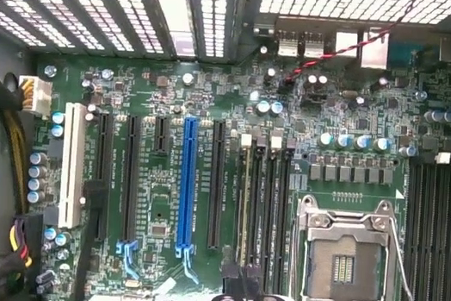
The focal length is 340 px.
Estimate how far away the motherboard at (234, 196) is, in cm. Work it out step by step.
True span ≈ 27.5 cm
Edges: (31, 202), (409, 192)
Span in pixels = √((409 − 31)² + (202 − 192)²) = 378 px
Depth = focal length × true span ÷ span in pixels = 340 × 27.5 ÷ 378 = 24.7 cm
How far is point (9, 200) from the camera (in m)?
0.235
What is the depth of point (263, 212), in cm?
24.6
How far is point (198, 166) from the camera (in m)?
0.248
